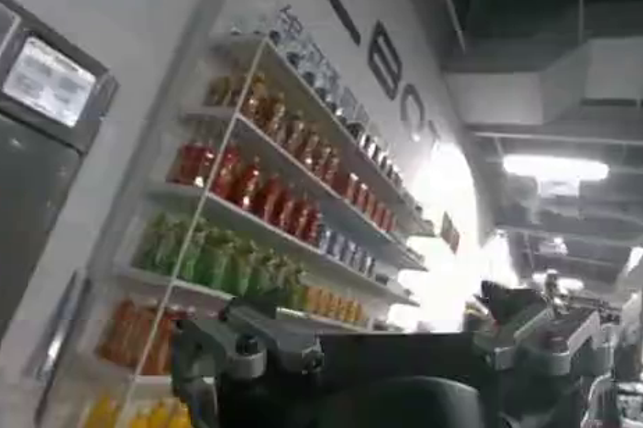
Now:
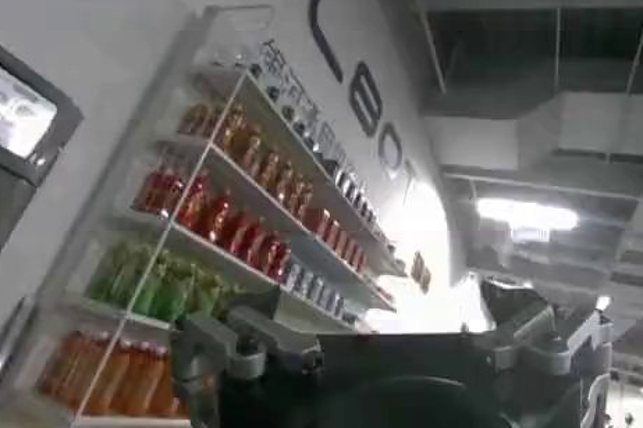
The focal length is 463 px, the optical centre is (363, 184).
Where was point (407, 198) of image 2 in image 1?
[432, 158]
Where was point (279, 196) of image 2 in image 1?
[306, 162]
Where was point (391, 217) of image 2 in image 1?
[418, 178]
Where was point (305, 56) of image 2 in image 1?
[322, 20]
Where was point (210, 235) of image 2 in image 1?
[244, 203]
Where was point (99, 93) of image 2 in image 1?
[126, 71]
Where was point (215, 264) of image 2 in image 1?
[250, 230]
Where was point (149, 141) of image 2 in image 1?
[177, 114]
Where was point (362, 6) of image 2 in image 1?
out of view
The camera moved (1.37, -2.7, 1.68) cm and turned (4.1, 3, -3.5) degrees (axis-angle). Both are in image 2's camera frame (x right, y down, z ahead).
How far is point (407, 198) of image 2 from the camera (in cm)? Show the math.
Same point in image 1: (432, 158)
Lens distortion: small
Without the rotation = (432, 158) rotated by (-4.1, -3, 3.5) degrees = (408, 195)
Disparity in y = 195 - 198 = -3 px, too small to triangulate
Estimated depth ≈ 470.2 cm
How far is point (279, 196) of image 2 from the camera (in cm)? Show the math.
Same point in image 1: (306, 162)
Lens distortion: small
Without the rotation = (306, 162) rotated by (-4.1, -3, 3.5) degrees = (282, 191)
Disparity in y = 191 - 196 = -5 px, too small to triangulate
Estimated depth ≈ 218.2 cm
